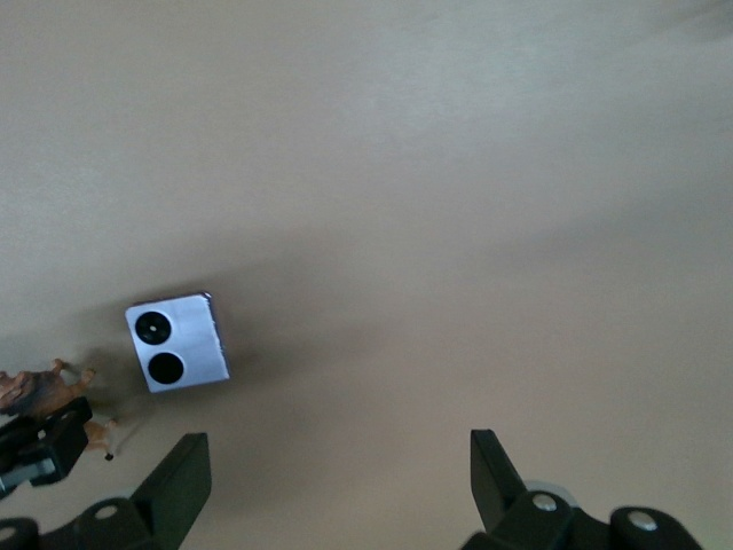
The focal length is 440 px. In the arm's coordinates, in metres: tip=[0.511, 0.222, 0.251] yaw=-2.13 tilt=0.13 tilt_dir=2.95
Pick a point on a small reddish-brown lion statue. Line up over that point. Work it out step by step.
Small reddish-brown lion statue: at (29, 394)
Spot straight below the gripper: (341, 278)
Offset right in the picture ≈ -0.253 m
Offset up in the picture ≈ -0.075 m
Picture right, in the arm's axes = (cos(yaw), sin(yaw)) = (cos(-2.13), sin(-2.13)) = (-0.531, -0.848)
Picture up, in the arm's axes = (-sin(yaw), cos(yaw)) = (0.848, -0.531)
Move = offset right × picture right + offset up × picture up = -0.253 × (-0.531, -0.848) + (-0.075) × (0.848, -0.531) = (0.071, 0.254) m
New position = tip + move = (0.511, 0.222) + (0.071, 0.254) = (0.582, 0.476) m
Distance to move = √(0.071² + 0.254²) = 0.264 m
Already lined up (within 0.02 m)? 0.264 ≥ 0.02, so no
